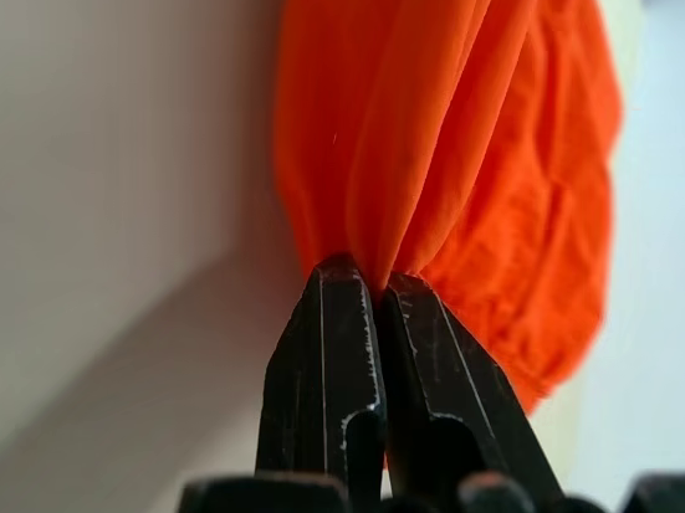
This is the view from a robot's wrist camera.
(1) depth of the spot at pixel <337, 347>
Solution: The camera is 6.5 centimeters from the spot at pixel <337, 347>.
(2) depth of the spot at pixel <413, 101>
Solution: The camera is 8.2 centimeters from the spot at pixel <413, 101>.
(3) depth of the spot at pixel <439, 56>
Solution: The camera is 8.1 centimeters from the spot at pixel <439, 56>.
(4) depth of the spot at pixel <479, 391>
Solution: The camera is 6.3 centimeters from the spot at pixel <479, 391>.
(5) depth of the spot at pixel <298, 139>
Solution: The camera is 10.2 centimeters from the spot at pixel <298, 139>.
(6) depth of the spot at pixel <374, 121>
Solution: The camera is 8.6 centimeters from the spot at pixel <374, 121>.
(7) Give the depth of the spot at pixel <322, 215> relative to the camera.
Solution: The spot at pixel <322, 215> sits about 9.8 centimeters away.
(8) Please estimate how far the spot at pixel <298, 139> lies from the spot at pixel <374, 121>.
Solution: That's roughly 2.1 centimeters.
